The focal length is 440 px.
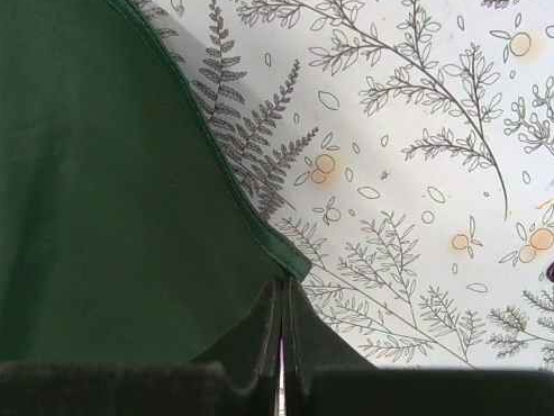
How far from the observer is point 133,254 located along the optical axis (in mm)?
202

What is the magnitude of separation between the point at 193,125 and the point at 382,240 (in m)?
0.101

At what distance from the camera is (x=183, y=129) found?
186mm

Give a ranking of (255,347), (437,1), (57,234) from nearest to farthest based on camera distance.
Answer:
(255,347), (437,1), (57,234)

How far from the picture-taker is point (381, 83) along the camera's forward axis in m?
0.184

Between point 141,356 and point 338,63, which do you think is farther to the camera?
point 141,356

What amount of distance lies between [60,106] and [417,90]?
0.480 ft

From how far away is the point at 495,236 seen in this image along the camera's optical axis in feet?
0.693

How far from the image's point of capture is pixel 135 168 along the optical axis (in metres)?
0.189

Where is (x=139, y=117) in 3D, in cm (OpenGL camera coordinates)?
(-5.6, 3.7, -18.3)

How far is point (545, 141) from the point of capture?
0.645 ft

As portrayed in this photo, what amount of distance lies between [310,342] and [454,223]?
144 millimetres

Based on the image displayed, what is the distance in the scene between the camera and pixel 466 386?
0.032m

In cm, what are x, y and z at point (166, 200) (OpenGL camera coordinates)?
(-4.8, 0.3, -19.4)

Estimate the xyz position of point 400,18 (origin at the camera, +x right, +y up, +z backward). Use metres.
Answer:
(0.049, 0.075, -0.176)

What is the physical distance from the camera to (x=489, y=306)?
8.87 inches

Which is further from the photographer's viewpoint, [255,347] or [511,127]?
[511,127]

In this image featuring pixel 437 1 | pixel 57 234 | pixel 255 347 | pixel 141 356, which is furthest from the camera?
pixel 141 356

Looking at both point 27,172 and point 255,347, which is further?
point 27,172

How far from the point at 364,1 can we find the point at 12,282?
0.196 meters

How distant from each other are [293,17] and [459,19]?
0.217ft

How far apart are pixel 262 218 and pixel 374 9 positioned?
0.319ft

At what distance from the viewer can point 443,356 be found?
0.235 m
